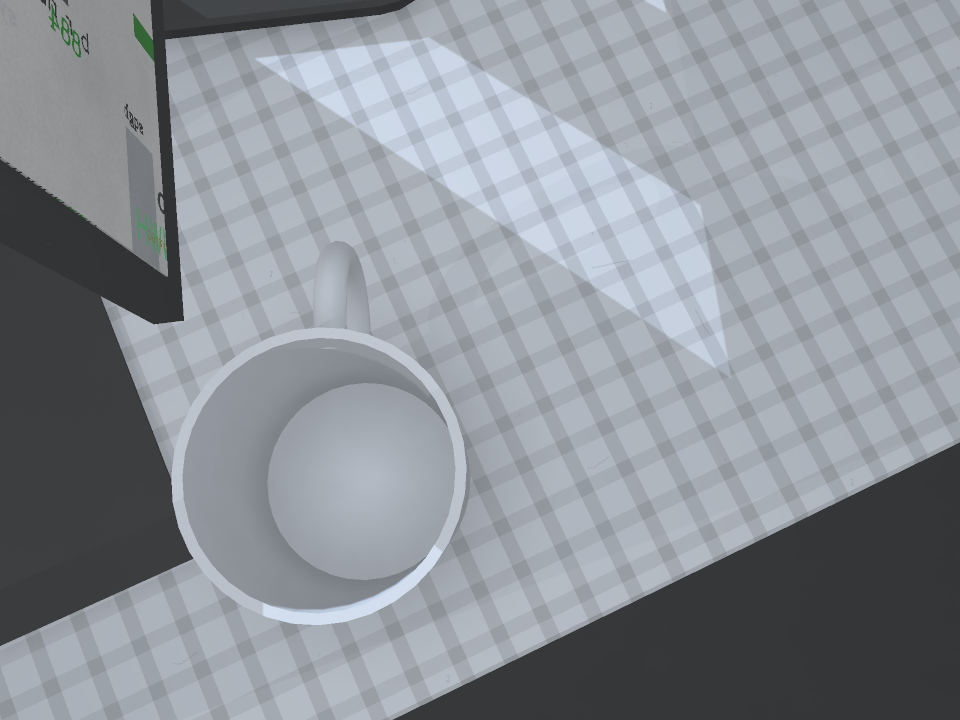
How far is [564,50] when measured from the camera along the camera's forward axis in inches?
13.61

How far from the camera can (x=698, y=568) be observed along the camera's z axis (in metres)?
0.312

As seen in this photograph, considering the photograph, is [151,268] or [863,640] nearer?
[151,268]

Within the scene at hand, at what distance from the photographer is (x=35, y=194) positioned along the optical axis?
14.6 cm

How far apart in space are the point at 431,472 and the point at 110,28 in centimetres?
18.4

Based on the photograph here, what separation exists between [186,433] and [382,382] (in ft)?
0.321

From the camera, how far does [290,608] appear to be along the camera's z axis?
8.67 inches

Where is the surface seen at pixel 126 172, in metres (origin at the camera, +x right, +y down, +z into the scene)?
(-0.081, -0.043, 0.189)

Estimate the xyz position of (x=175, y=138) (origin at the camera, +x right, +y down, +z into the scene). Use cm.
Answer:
(-12.5, -9.1, 33.9)

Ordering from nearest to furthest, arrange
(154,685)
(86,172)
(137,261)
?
(86,172) < (137,261) < (154,685)

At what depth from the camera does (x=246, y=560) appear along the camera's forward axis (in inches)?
9.75

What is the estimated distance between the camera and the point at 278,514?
12.20 inches

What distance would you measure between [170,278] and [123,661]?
0.561 ft

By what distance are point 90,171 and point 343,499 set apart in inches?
6.73

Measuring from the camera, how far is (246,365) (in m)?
0.231

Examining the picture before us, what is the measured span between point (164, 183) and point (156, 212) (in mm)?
14

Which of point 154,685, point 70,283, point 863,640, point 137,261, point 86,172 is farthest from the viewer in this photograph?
point 863,640

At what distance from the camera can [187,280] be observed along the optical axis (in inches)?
12.96

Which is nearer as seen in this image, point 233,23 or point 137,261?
point 137,261

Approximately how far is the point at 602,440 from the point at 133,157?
196 millimetres

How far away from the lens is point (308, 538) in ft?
1.012

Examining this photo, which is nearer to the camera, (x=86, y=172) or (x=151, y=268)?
(x=86, y=172)

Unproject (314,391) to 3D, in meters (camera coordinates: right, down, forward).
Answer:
(-0.062, 0.012, 0.306)
